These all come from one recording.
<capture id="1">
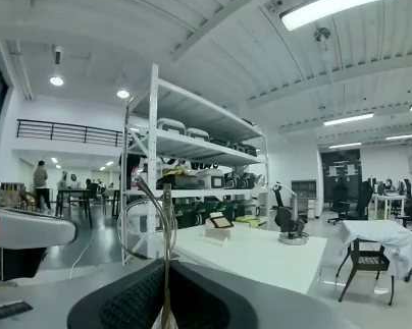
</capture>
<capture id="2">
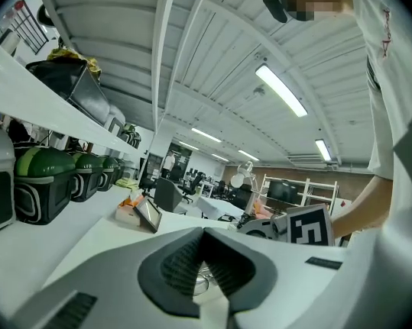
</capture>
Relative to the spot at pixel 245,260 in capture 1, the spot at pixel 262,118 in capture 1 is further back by 360 centimeters.
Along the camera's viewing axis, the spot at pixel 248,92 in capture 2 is 208 centimeters out.
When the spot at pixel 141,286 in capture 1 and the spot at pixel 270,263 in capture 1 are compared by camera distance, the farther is the spot at pixel 270,263 in capture 1.
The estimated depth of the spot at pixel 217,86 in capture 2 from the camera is 221 centimeters.
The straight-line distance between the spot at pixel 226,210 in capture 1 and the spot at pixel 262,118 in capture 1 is 329 centimeters.
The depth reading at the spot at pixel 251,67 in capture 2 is 150 centimeters.
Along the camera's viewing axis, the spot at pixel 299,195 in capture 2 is 344 centimeters out.
